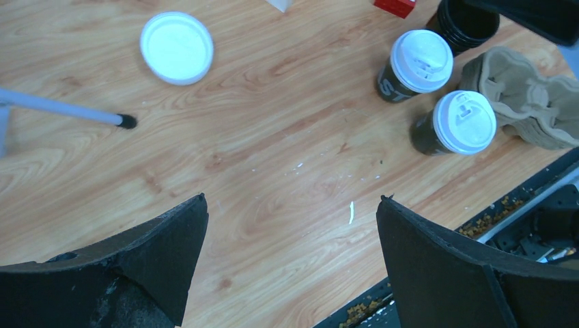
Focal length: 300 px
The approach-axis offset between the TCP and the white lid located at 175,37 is 0.31 metres.
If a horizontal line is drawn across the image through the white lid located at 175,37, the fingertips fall below it.
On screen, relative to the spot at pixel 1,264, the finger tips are higher.
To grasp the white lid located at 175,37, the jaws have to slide left.
